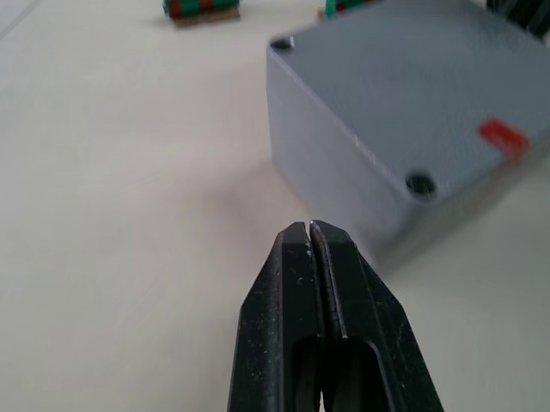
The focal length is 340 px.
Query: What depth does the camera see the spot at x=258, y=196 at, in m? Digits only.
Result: 0.14
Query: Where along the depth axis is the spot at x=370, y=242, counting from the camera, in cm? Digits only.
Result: 11
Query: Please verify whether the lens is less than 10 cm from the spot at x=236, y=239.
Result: no
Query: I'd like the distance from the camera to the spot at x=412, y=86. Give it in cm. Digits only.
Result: 10
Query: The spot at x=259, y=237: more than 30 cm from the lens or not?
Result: no
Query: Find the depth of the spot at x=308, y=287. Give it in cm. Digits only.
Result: 7
